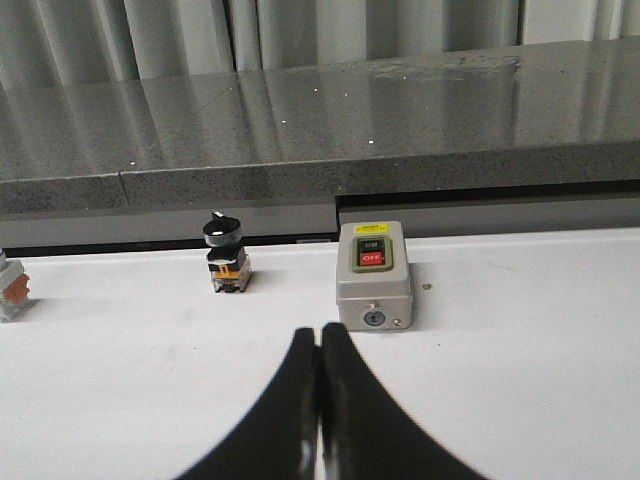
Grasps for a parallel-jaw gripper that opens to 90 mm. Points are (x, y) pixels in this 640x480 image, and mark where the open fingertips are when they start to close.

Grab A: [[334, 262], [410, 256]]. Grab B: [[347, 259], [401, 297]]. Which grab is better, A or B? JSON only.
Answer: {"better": "A", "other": "too_narrow"}

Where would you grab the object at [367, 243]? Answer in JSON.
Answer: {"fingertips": [[328, 280], [420, 276]]}

